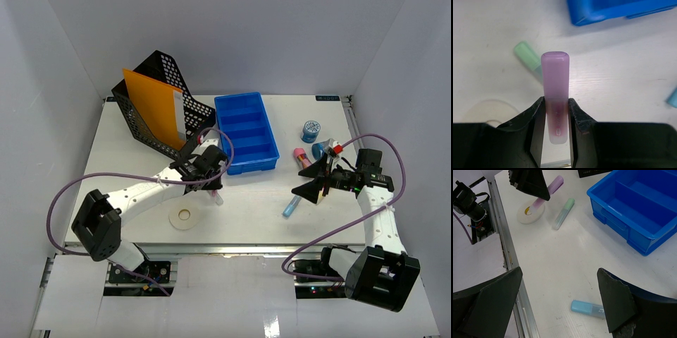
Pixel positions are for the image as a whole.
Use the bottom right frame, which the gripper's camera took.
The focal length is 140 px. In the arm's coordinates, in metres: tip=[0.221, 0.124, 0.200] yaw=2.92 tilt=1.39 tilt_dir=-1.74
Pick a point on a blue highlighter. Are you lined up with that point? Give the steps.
Blue highlighter: pixel (589, 307)
Spot straight below the gripper: (584, 301)
Gap right in the image ≈ 0.008 m
Gap up in the image ≈ -0.015 m
Image right, in the arm's axes = (cos(yaw), sin(yaw)) = (cos(2.92), sin(2.92)) = (-0.976, 0.220)
Image up, in the arm's axes = (-sin(yaw), cos(yaw)) = (-0.220, -0.976)
Move = gap right * image right + gap up * image up = 0.008 * (-0.976, 0.220) + (-0.015) * (-0.220, -0.976) = (-0.005, 0.016) m
New position = tip + move = (0.221, 0.124) + (-0.005, 0.016) = (0.216, 0.140) m
Length of the move = sqrt((-0.005)^2 + 0.016^2) = 0.017 m
Lined up (within 0.02 m)? 0.017 < 0.02, so yes
